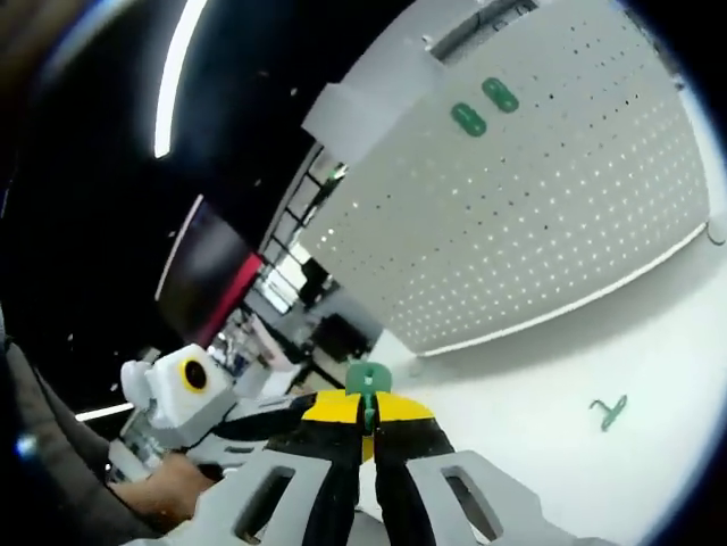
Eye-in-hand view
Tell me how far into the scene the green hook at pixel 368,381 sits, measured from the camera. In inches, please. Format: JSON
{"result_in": 4.8}
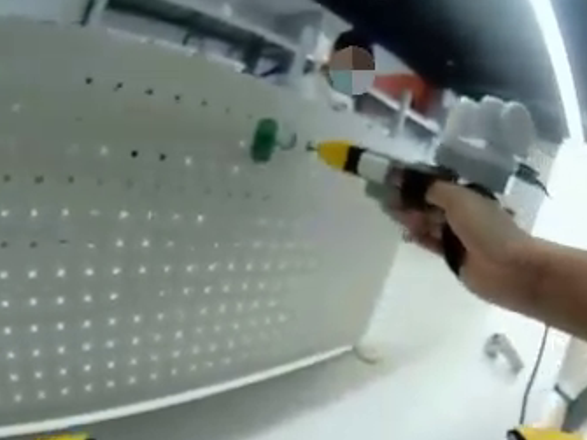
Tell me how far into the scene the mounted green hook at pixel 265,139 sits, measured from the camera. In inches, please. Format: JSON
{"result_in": 14.4}
